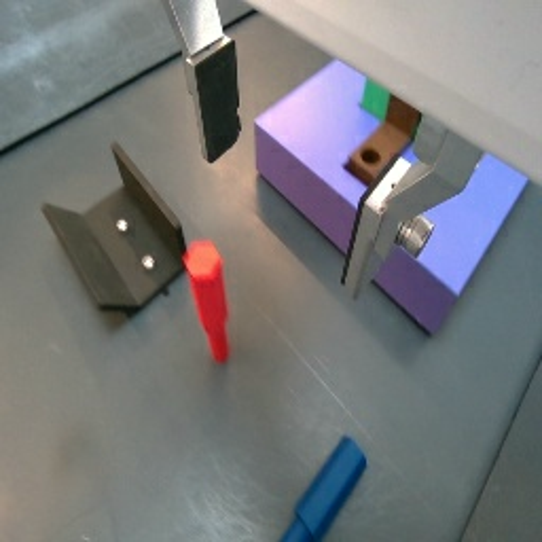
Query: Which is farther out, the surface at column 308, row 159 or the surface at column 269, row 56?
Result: surface at column 269, row 56
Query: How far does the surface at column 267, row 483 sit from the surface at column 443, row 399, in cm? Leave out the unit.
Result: 15.3
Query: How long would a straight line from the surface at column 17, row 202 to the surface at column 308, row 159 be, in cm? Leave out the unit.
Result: 32.9
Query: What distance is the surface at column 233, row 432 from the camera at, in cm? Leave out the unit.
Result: 25.9
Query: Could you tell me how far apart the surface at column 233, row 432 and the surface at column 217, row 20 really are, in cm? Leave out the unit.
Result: 21.2
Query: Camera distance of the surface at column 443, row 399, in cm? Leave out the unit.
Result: 27.1
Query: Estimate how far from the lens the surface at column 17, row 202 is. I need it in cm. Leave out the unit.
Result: 37.3
